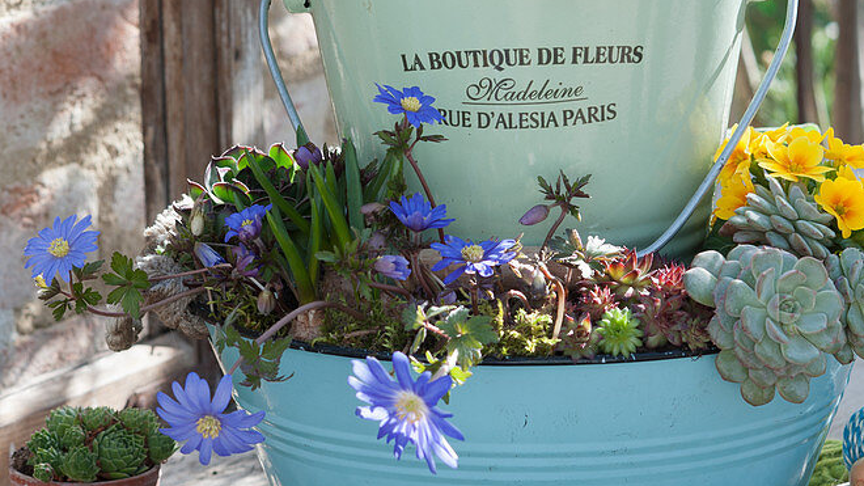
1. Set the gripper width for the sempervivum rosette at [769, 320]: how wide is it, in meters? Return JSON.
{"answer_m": 0.08}
